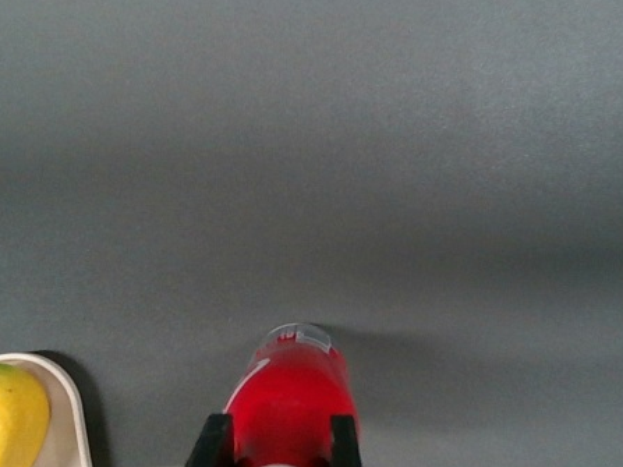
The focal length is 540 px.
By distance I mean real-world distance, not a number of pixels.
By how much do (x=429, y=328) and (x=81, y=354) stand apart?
19.6 cm

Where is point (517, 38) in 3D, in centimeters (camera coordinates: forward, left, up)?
(30.6, -11.6, 10.9)

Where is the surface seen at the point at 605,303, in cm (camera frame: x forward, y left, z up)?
(29.7, -16.4, -3.9)

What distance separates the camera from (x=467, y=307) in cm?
29.8

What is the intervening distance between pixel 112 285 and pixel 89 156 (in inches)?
2.89

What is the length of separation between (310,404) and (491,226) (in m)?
0.182

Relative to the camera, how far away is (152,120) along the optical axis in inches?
11.99

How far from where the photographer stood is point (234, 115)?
0.305 meters

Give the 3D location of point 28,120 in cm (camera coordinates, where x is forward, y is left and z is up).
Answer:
(30.5, 16.0, 6.4)

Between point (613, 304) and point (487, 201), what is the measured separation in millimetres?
91

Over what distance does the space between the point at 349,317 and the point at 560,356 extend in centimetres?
12.0

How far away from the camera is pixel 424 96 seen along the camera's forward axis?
0.305 metres

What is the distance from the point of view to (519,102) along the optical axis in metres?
0.304

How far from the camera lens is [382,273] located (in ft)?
0.981

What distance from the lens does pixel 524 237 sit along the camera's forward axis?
0.300m

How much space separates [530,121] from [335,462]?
0.247 metres

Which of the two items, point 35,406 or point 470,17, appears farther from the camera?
point 470,17

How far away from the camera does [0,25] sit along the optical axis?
308mm

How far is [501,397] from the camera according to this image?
0.967 ft

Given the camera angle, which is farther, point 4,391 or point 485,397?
point 485,397
